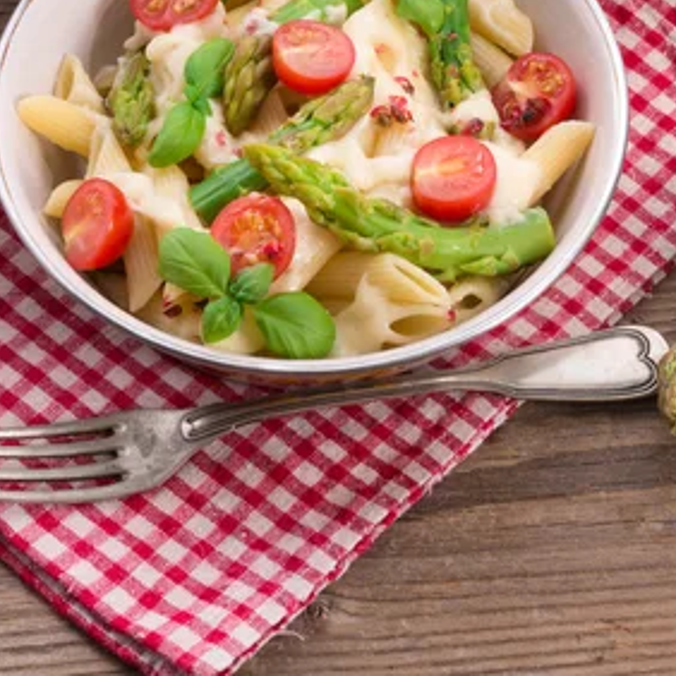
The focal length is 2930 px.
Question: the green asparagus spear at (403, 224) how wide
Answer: 1.2 cm

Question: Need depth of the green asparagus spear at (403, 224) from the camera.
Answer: 83.2 cm

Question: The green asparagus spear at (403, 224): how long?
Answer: 8.9 cm

